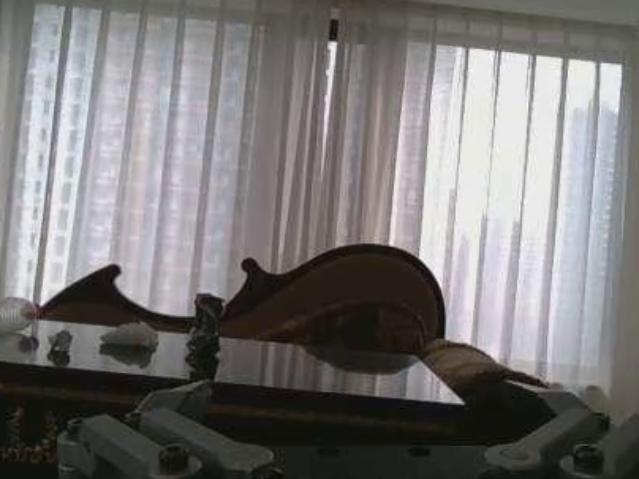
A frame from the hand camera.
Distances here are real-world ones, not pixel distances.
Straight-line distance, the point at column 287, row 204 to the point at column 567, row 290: 4.9 ft.
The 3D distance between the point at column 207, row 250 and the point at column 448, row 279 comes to 4.0 ft.
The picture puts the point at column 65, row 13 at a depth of 10.3 ft.
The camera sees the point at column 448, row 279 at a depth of 10.3 ft.
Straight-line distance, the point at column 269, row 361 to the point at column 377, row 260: 4.9 ft.
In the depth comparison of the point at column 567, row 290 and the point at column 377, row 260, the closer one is the point at column 377, row 260.
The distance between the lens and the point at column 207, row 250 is 10.2 ft.
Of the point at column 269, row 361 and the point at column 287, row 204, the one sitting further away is the point at column 287, row 204.
